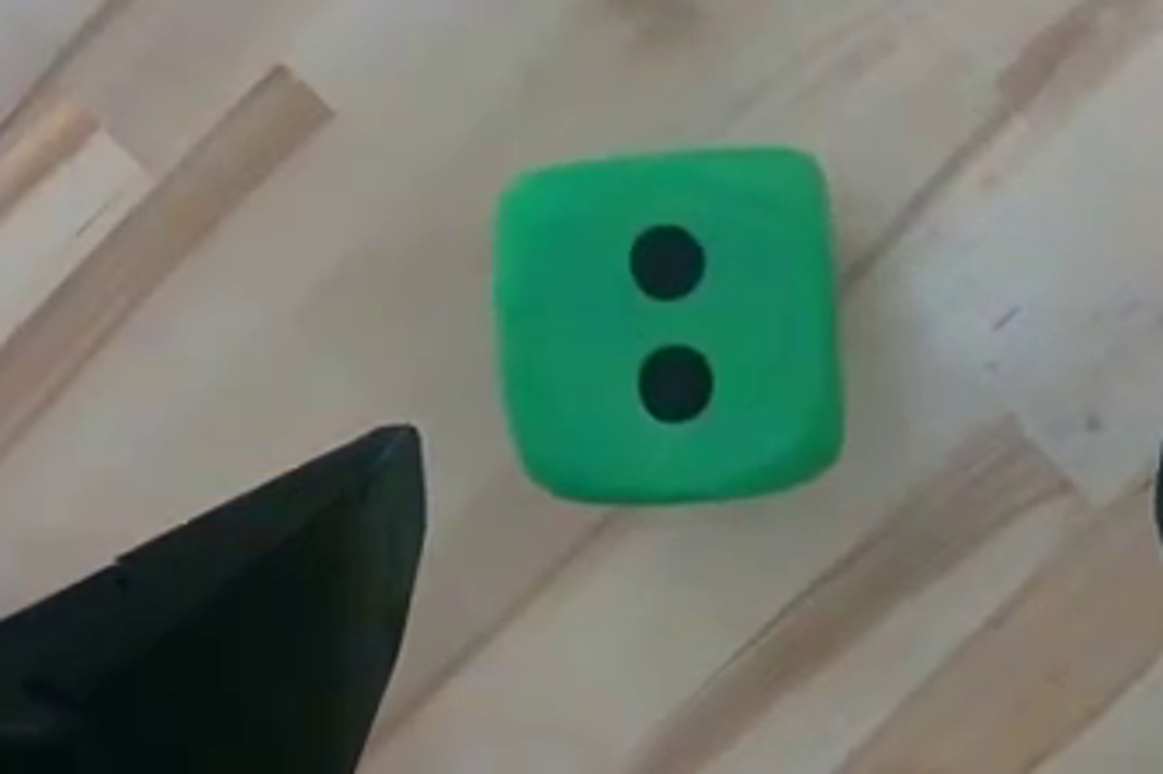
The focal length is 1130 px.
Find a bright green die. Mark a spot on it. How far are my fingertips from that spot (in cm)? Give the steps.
Where the fingertips would meet: pixel (801, 466), depth ≈ 11.0 cm
Bright green die: pixel (664, 324), depth ≈ 25.2 cm
Forward = object depth - fingertip depth = 25.2 - 11.0 = 14.2 cm
Right of the fingertips ≈ -1.7 cm
Down from the fingertips ≈ -0.7 cm
Straight-line distance = sqrt(forward^2 + right^2 + down^2) = sqrt(14.2^2 + (-1.7)^2 + (-0.7)^2) = 14.3 cm
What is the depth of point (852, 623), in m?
0.332
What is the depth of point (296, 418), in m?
0.335
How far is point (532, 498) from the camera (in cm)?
33.4
